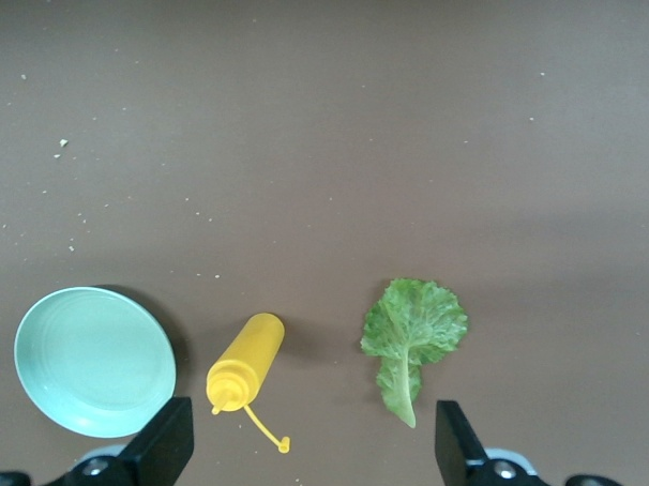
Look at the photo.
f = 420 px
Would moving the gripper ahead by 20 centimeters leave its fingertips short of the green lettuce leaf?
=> Yes
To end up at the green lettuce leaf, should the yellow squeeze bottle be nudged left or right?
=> Right
